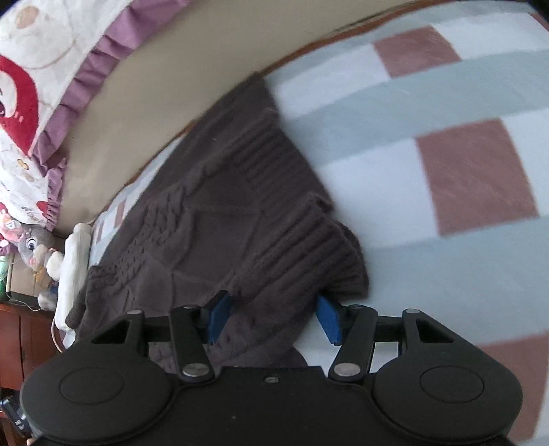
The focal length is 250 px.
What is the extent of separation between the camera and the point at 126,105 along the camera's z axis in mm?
337

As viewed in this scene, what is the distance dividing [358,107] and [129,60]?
12.28 inches

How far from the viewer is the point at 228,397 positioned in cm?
4.9

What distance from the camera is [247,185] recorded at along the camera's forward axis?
0.212 meters

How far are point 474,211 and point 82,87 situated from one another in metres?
0.484

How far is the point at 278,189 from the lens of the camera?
198mm

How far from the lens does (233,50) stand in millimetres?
265

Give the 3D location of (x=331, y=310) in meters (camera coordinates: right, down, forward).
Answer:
(0.027, 0.031, 0.110)

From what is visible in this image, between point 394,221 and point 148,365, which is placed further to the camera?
point 394,221

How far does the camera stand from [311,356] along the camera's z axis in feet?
0.504

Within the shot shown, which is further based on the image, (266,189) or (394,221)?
(266,189)

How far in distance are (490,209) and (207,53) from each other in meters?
0.349

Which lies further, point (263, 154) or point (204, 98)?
point (204, 98)

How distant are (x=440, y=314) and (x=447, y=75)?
0.584 ft

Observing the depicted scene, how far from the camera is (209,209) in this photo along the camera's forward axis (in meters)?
0.228

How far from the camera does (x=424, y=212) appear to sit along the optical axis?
137 mm

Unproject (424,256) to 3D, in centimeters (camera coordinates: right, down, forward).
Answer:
(8.9, 0.9, 13.2)

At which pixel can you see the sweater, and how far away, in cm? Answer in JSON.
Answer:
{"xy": [212, 220], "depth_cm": 22.5}
